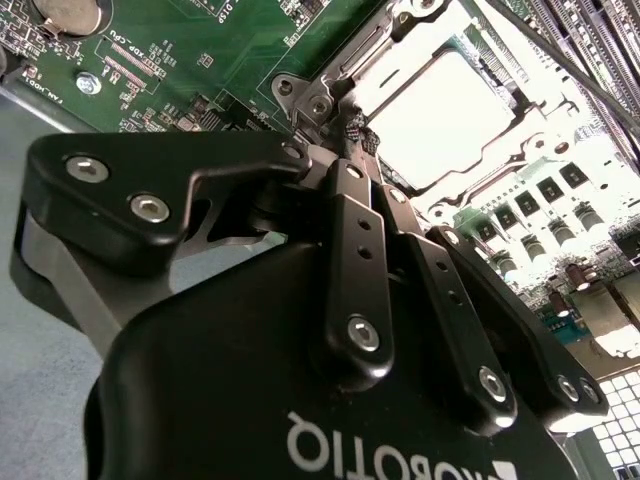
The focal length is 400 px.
* **shallower of the cpu cover at <497, 168> and point <67, 286>:** point <67, 286>
* **point <426, 416> ↔ point <100, 336> distance:** 2.4 inches
* **point <112, 48> → the cpu cover at <497, 168> length:** 5.7 inches
